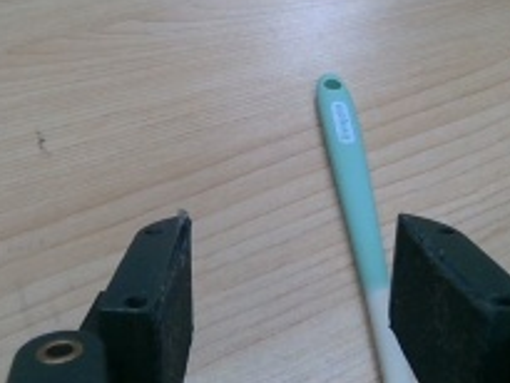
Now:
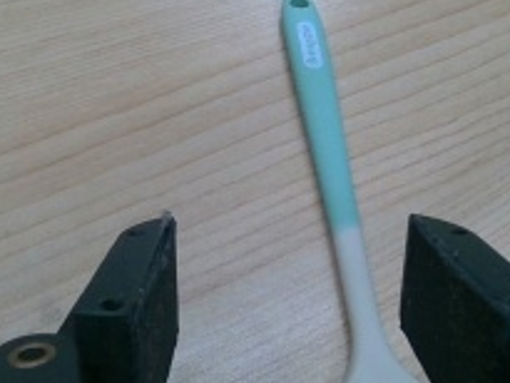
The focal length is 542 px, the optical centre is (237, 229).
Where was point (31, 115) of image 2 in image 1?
[94, 182]
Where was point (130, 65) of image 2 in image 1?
[181, 139]
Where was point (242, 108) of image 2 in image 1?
[282, 178]
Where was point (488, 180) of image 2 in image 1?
[509, 246]
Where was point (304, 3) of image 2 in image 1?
[337, 85]
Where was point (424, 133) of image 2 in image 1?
[448, 202]
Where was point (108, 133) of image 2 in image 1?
[162, 198]
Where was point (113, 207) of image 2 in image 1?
hidden
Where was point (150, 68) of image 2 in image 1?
[199, 141]
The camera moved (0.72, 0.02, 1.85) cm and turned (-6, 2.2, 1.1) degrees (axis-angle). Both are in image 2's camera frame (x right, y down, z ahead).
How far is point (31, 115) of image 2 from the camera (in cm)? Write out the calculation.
Match in image 1: (94, 182)
Lens distortion: small
With the camera's turn undone = (94, 182) rotated by (6, -2.2, -1.1) degrees = (68, 126)
Disparity in x = 68 − 31 = 37 px
Pixels from centre = 68 − 237 = -169 px
Depth = (focal length × move right − pixels from centre × move ahead) / disparity = (542 × 0.72 − (-169) × 1.85) / 37 = (390.24 − (-312.65)) / 37 = 702.89 / 37 = 19.0 cm
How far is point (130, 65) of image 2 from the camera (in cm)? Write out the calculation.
Match in image 1: (181, 139)
Lens distortion: small
With the camera's turn undone = (181, 139) rotated by (6, -2.2, -1.1) degrees = (156, 80)
Disparity in x = 156 − 130 = 26 px
Pixels from centre = 156 − 237 = -81 px
Depth = (focal length × move right − pixels from centre × move ahead) / disparity = (542 × 0.72 − (-81) × 1.85) / 26 = (390.24 − (-149.85)) / 26 = 540.09 / 26 = 20.8 cm
